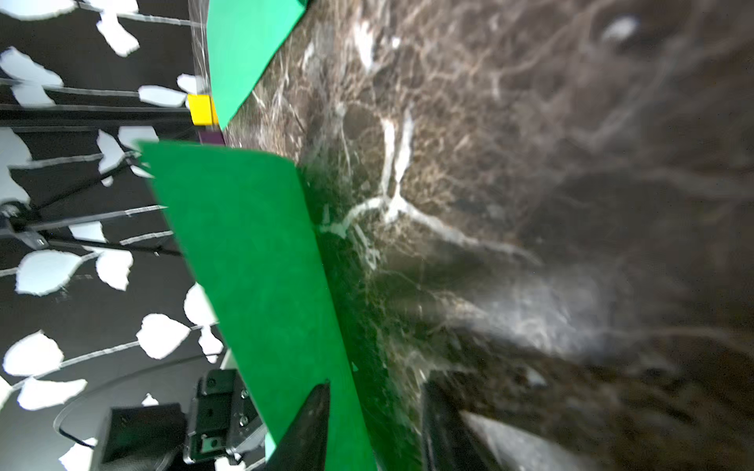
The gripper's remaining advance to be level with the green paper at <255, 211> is 5 centimeters.
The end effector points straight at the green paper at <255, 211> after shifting 5 centimeters left and 5 centimeters up.
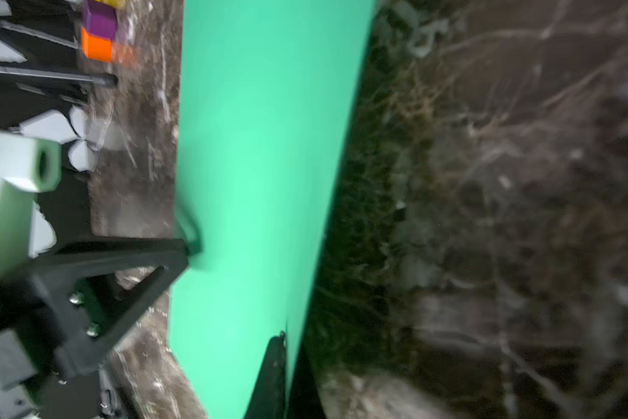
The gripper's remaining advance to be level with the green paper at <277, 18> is 7 centimeters.
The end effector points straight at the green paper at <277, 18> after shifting 0 centimeters left and 10 centimeters up.
